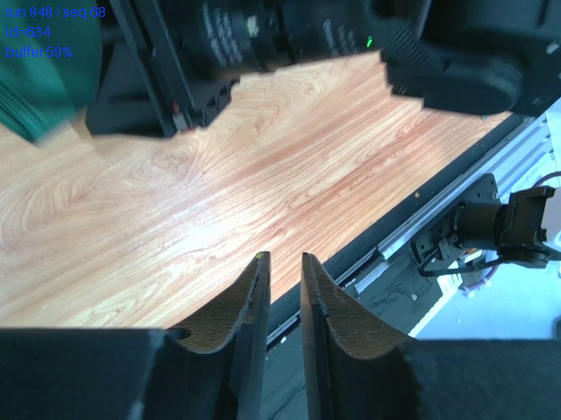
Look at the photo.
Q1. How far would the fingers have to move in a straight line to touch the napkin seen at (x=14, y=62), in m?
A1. 0.232 m.

